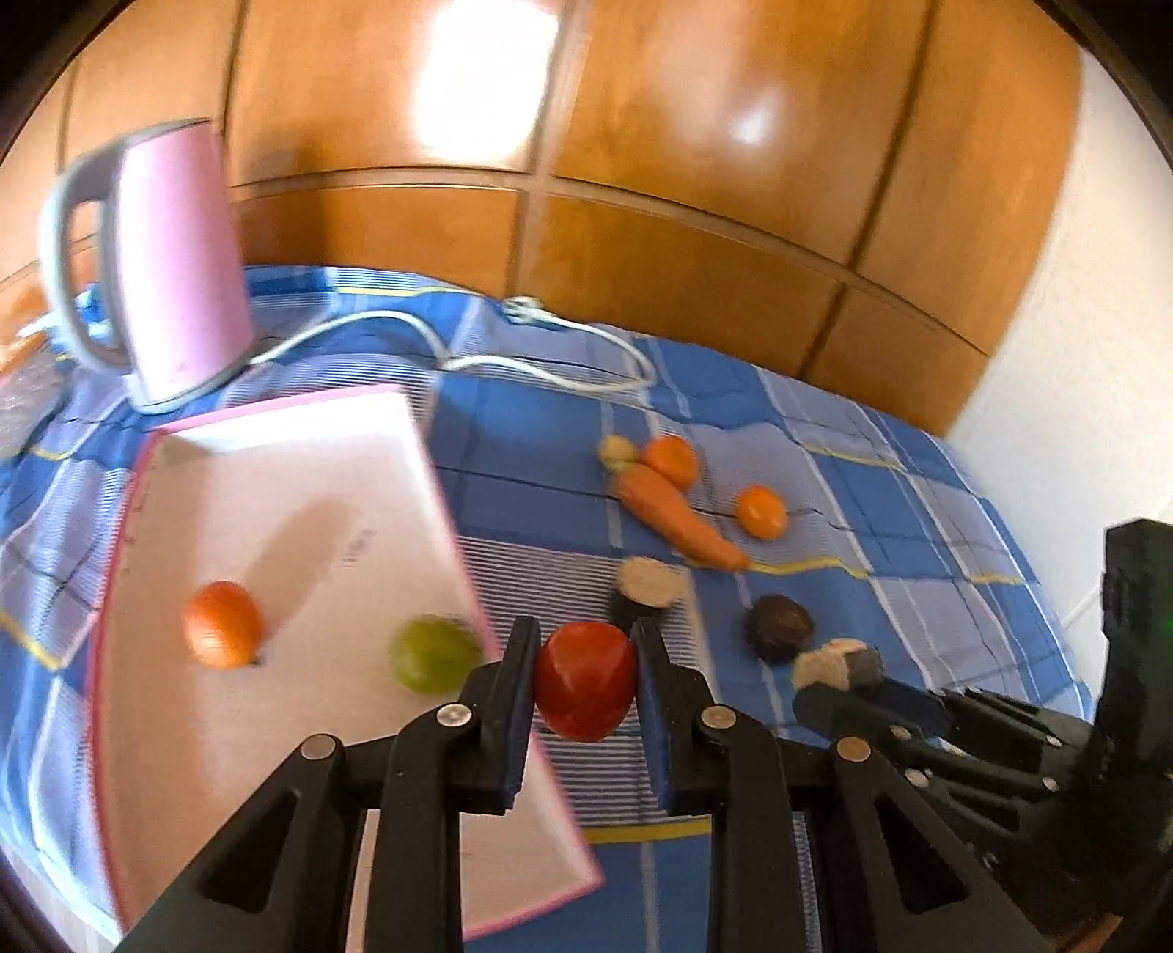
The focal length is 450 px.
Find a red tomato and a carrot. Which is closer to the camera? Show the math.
Red tomato: at (584, 673), depth ~ 10.0 cm
Carrot: at (653, 501), depth ~ 27.2 cm
Comparison: 10.0 < 27.2
Closer to the camera: red tomato
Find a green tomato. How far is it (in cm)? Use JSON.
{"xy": [433, 653], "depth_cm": 15.8}
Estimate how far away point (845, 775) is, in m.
0.058
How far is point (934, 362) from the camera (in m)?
0.516
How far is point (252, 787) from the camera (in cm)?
11.7
